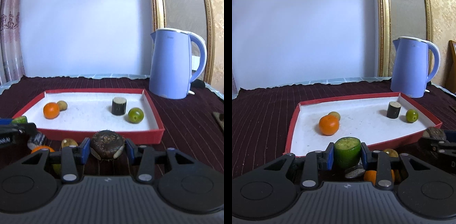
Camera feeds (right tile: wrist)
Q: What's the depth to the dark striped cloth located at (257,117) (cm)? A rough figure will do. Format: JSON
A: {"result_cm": 33}
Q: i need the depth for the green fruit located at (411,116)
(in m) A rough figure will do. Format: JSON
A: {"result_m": 0.28}
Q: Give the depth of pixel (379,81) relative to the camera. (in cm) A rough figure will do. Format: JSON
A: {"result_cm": 59}
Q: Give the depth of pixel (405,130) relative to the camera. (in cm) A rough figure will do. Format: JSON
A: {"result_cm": 27}
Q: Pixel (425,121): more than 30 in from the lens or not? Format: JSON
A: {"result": false}
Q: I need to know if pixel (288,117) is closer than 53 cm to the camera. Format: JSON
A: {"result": true}
